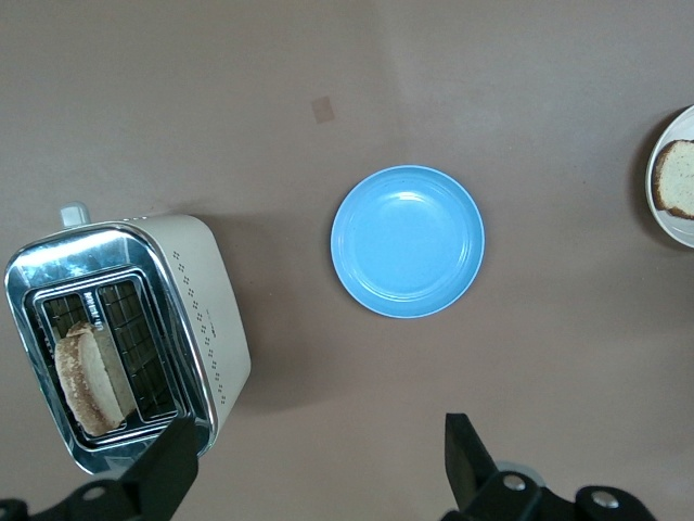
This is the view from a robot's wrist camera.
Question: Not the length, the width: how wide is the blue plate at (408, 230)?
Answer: 20.0 centimetres, roughly.

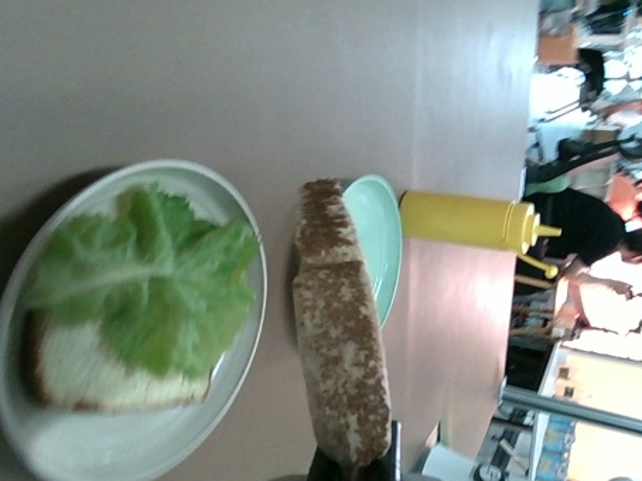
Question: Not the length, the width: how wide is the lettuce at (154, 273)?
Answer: 12.5 centimetres, roughly.

